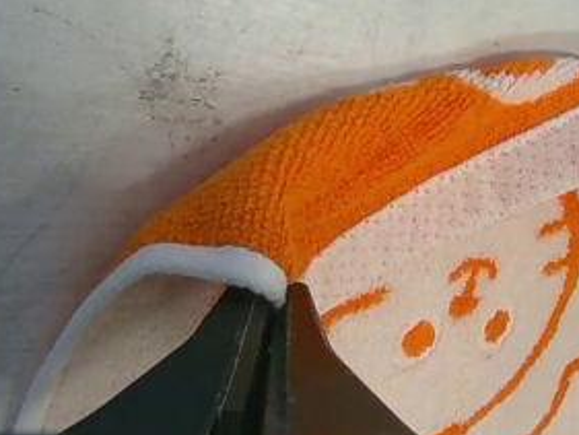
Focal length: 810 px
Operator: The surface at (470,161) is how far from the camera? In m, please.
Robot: 0.185 m
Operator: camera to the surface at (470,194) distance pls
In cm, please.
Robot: 18.7 cm
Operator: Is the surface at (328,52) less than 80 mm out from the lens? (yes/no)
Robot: no
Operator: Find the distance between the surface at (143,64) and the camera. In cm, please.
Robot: 13.5 cm
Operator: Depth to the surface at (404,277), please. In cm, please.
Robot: 19.7 cm
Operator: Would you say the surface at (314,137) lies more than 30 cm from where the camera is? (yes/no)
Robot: no
